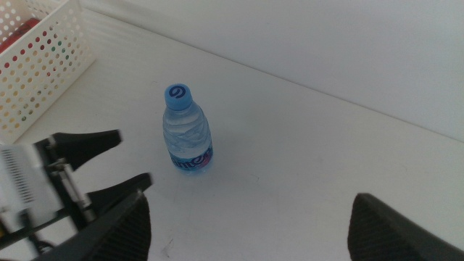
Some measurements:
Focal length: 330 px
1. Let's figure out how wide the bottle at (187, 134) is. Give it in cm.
6.1cm
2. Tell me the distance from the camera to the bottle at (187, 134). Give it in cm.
43.2cm
